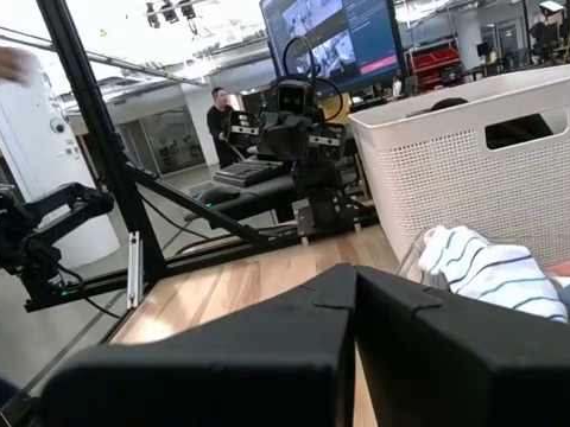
Prompt: Say which is more distant from the camera: the spot at pixel x=317, y=55 or the spot at pixel x=183, y=135.
Response: The spot at pixel x=183, y=135.

Prompt: Compute the depth of the spot at pixel x=165, y=155 in camera coordinates. Answer in feet.
Response: Roughly 17.6 ft.

Prompt: From this vantage point, how far off is the spot at pixel x=134, y=104? Answer in feet.
Response: Roughly 17.2 ft.

Prompt: Hey, which is nearer the camera, the spot at pixel x=331, y=74 or the spot at pixel x=448, y=267?
Response: The spot at pixel x=448, y=267.

Prompt: How far away from the viewer does the spot at pixel x=134, y=39 sit? Answer in feet.
Response: Roughly 16.7 ft.

Prompt: distance the spot at pixel x=448, y=267 and the spot at pixel x=134, y=104
Answer in feet.
Response: Roughly 18.2 ft.

